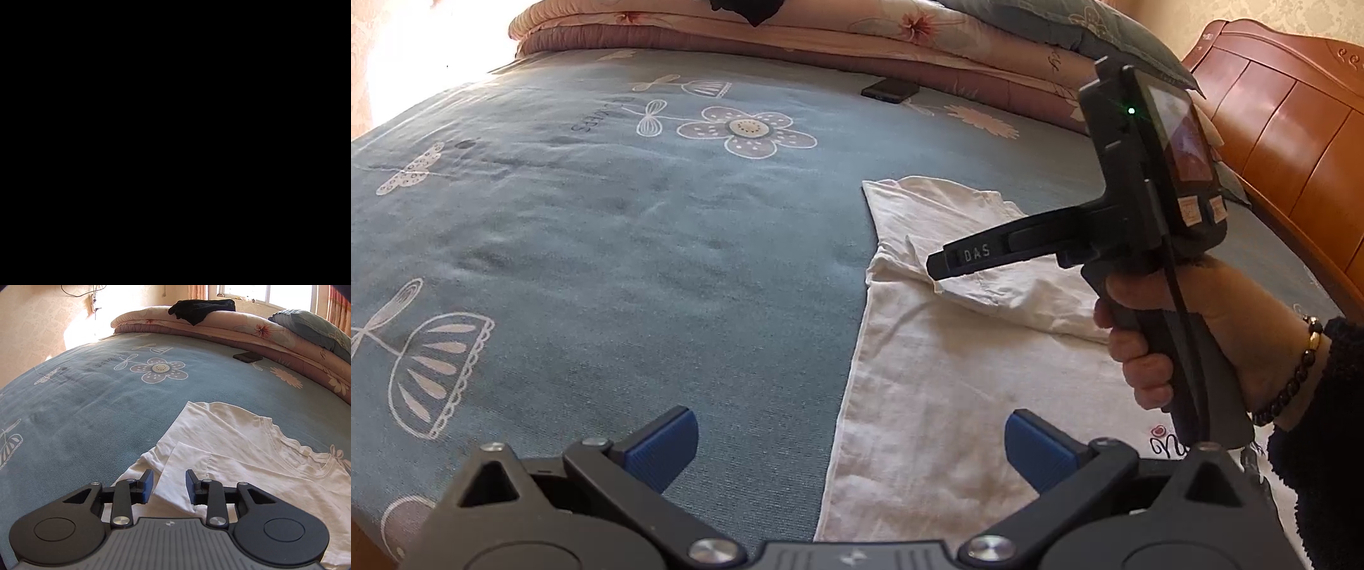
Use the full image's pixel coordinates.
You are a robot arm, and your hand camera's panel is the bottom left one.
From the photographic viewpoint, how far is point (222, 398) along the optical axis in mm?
336

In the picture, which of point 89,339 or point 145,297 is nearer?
point 89,339

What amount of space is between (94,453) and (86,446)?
0.081 ft

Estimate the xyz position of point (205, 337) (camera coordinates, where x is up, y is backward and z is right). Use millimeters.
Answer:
(513, -734, 185)

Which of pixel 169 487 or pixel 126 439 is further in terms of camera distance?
pixel 126 439

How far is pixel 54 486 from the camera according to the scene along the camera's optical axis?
18.8cm

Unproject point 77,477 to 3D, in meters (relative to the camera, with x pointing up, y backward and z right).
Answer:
(-0.059, -0.201, -0.131)

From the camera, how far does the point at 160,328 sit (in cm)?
82.8

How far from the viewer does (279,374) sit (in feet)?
1.568

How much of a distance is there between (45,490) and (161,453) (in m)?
0.187

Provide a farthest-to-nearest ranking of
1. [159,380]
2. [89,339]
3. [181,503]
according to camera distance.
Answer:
[89,339] → [159,380] → [181,503]

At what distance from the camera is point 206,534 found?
4.9 centimetres

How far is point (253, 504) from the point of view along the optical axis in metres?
0.063

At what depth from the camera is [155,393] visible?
0.346 m

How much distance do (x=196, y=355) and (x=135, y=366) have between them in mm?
227

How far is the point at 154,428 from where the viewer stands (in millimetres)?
269

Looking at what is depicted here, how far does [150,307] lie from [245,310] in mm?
1622
